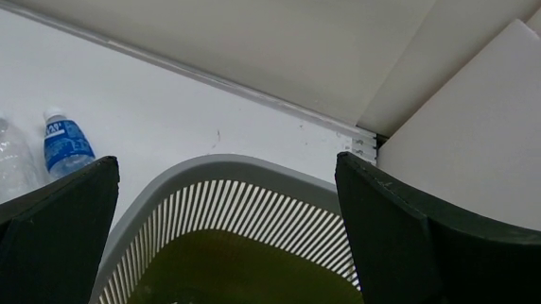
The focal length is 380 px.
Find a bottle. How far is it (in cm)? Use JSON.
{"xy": [69, 153], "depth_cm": 53.6}
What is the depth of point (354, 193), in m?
0.124
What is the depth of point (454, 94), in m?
0.654
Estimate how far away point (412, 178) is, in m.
0.655
